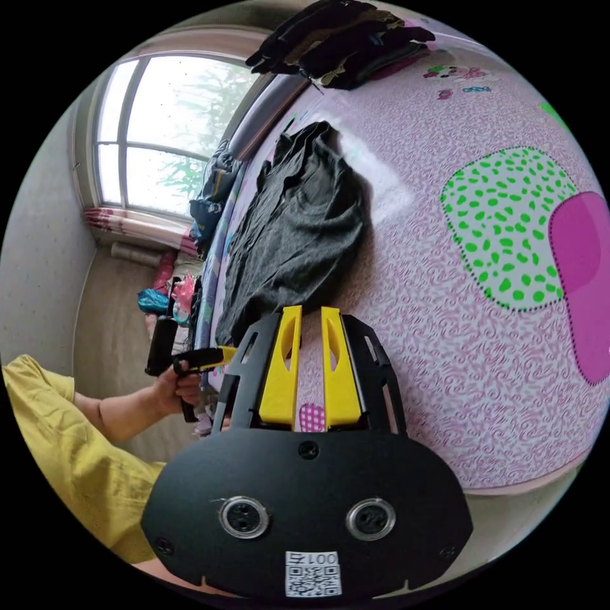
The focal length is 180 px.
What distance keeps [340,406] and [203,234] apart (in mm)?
1741

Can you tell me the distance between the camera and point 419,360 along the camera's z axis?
114 mm

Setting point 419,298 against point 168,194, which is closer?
point 419,298

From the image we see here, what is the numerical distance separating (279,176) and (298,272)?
1.352 ft

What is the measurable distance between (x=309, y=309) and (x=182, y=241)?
2.986 m

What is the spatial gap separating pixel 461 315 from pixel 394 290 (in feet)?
0.194

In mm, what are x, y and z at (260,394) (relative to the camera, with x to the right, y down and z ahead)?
(-19, 34, 66)

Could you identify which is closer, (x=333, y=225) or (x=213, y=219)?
(x=333, y=225)

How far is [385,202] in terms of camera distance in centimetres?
15.4

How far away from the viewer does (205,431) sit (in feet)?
7.554

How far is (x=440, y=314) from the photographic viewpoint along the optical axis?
10.7 cm

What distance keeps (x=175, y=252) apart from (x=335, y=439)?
140.92 inches

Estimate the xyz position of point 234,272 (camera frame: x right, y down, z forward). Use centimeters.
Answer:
(-26.1, -13.7, 59.5)

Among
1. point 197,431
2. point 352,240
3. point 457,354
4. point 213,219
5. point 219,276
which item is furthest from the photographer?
point 197,431

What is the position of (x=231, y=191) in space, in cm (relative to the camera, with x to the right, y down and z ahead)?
(-58.5, -92.3, 112.6)

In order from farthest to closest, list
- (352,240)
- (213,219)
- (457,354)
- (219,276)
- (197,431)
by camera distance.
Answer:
(197,431), (213,219), (219,276), (352,240), (457,354)

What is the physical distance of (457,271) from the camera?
9.8 cm

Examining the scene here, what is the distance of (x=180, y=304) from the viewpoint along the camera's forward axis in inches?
65.40

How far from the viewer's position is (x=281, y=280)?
232 millimetres

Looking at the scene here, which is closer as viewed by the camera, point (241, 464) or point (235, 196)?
point (241, 464)

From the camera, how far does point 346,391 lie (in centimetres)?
6.7

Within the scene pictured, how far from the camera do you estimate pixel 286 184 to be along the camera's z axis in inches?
13.46

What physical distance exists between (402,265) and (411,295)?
0.028 metres
